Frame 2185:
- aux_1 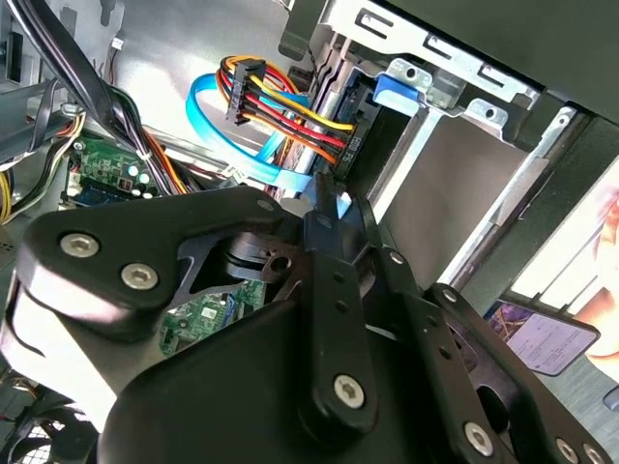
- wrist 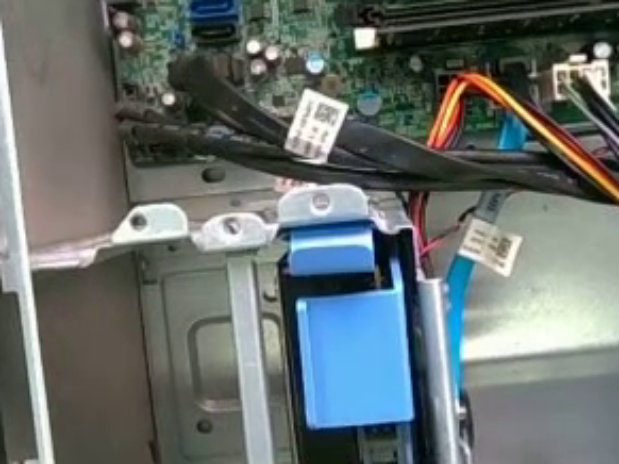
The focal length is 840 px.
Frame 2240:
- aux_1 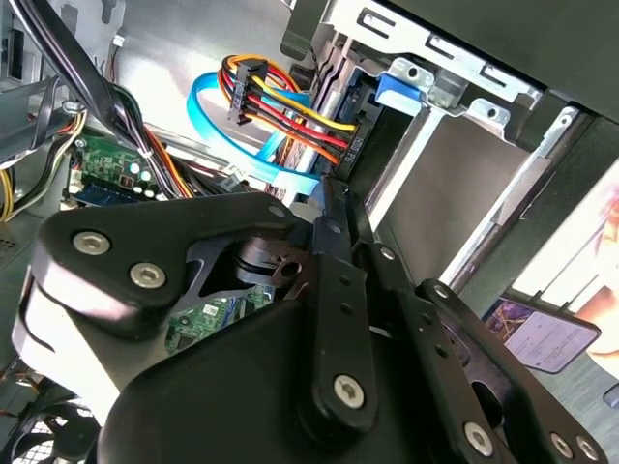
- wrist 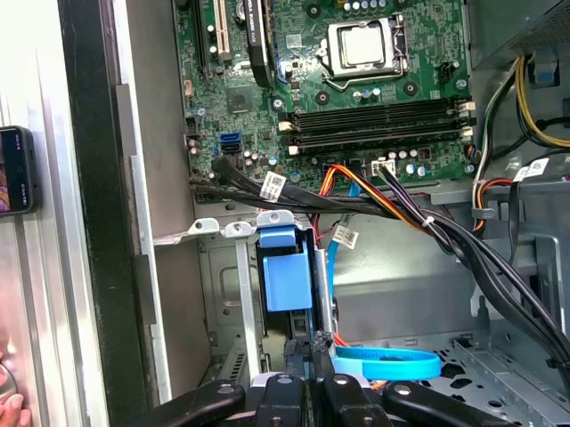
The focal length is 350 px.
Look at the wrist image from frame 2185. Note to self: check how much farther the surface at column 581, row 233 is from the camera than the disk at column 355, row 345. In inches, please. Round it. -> 6in.
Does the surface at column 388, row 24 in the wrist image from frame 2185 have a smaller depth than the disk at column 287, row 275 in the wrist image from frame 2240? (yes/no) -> No.
